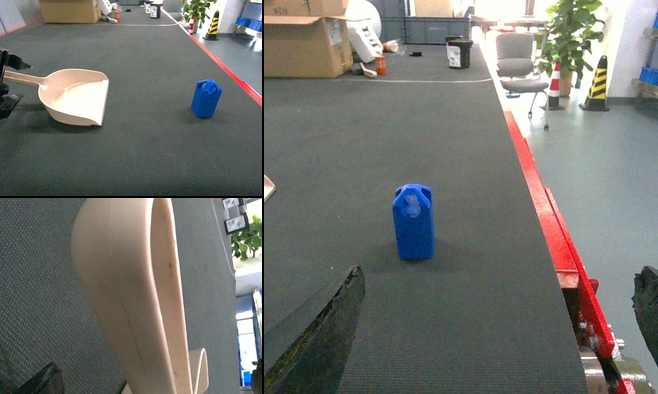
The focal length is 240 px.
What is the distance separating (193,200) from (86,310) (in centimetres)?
59.0

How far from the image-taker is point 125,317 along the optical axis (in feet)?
0.213

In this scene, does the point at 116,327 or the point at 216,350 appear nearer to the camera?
the point at 116,327

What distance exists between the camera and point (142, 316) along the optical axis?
6.3 cm

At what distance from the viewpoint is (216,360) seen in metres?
0.522

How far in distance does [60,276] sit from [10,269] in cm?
3.4

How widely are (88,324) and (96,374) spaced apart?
0.036 meters

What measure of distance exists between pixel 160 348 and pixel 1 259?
0.096 metres

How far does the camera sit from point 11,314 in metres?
0.117

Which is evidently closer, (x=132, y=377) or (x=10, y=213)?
(x=132, y=377)

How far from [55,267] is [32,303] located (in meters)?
0.031

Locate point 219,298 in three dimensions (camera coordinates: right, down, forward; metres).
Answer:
(0.274, 0.008, 0.722)

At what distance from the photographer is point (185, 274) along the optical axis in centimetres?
42.7

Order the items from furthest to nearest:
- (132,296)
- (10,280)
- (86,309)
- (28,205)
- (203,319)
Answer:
(203,319) → (86,309) → (28,205) → (10,280) → (132,296)

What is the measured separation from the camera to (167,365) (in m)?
0.069

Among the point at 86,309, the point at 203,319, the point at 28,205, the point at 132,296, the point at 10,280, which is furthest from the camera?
the point at 203,319

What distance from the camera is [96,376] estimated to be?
161mm

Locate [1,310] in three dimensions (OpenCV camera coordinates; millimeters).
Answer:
(-63, 7, 113)

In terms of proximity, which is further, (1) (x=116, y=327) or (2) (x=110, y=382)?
(2) (x=110, y=382)

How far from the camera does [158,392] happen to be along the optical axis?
0.078 meters

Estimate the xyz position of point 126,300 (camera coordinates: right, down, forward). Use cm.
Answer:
(-0.1, 0.1, 6.3)

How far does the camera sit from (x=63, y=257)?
0.515 feet

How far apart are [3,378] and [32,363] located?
1.7 centimetres
